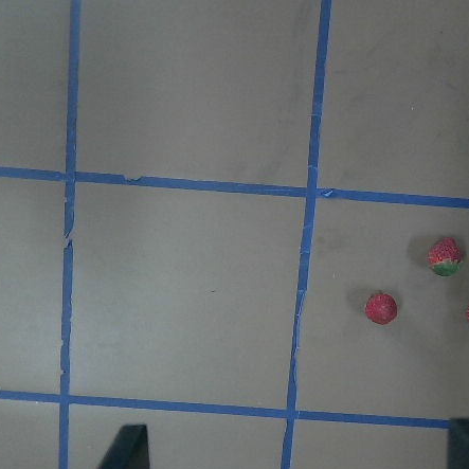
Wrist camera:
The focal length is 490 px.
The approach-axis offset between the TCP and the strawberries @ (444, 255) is 32.6 cm.
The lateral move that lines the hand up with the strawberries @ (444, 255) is 16.6 cm to the right.
